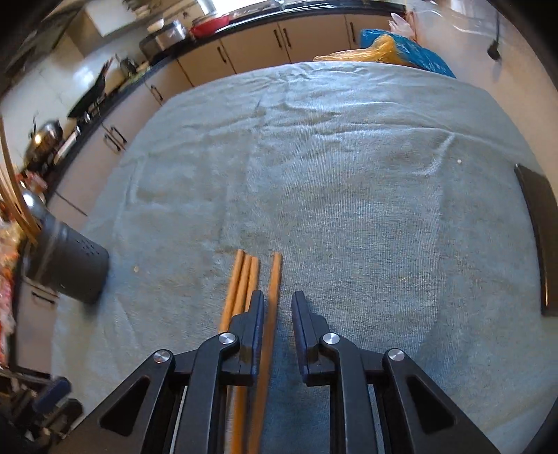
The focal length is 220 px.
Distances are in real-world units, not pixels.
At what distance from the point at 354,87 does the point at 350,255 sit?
236 mm

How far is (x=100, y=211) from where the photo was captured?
0.256 meters

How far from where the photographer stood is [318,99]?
0.716ft

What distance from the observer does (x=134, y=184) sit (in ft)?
0.814

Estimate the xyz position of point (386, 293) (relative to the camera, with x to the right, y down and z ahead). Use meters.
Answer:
(0.069, 0.032, 0.116)

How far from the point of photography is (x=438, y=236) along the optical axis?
0.389 ft

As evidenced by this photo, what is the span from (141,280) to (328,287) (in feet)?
0.542

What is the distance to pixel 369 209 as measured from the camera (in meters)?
0.142

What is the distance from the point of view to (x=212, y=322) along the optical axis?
13.8 centimetres

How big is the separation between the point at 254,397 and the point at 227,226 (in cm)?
12.8

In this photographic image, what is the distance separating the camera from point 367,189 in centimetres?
14.9

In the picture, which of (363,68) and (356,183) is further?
(363,68)

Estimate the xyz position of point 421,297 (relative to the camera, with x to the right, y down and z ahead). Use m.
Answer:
(0.092, 0.035, 0.108)

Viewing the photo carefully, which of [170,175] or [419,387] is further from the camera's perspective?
[170,175]

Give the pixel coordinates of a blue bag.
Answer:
[408, 49]

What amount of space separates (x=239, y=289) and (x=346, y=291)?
2.73 inches

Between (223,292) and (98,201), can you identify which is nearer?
(223,292)

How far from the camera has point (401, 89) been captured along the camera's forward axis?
0.643 ft
